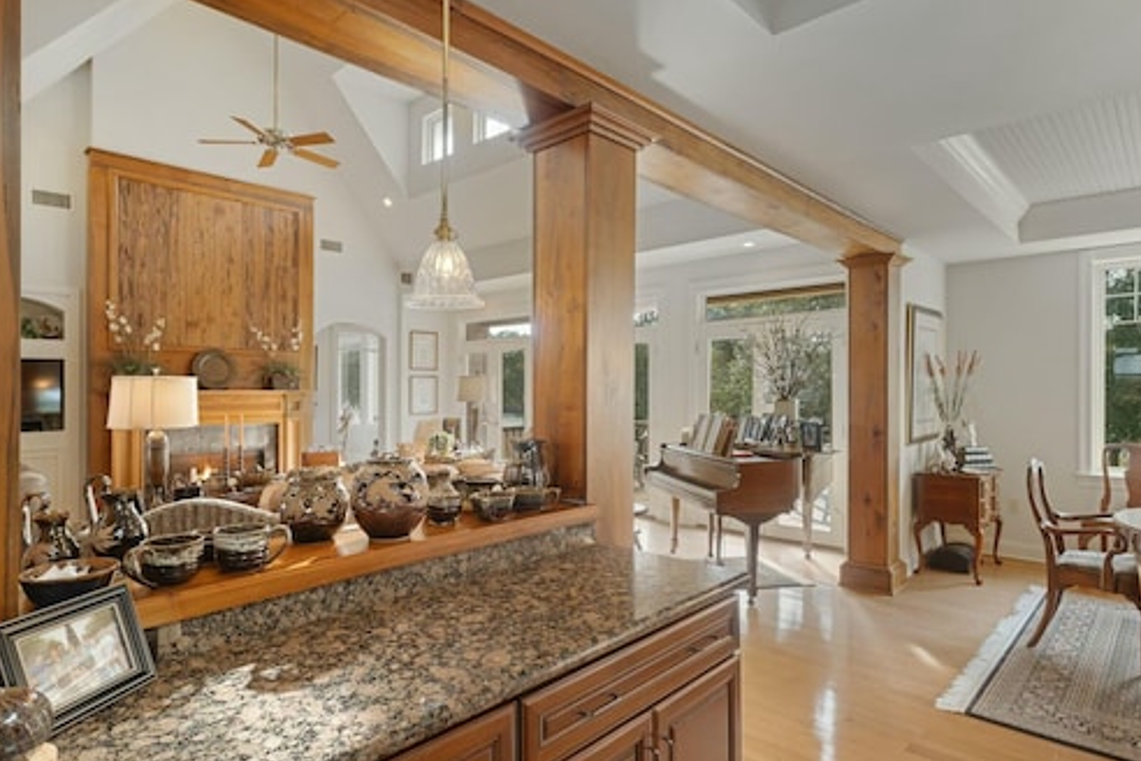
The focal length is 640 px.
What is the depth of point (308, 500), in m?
1.651
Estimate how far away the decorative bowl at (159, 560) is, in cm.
129.5
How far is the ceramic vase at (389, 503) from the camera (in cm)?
167.0
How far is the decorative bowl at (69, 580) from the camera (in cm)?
114.7
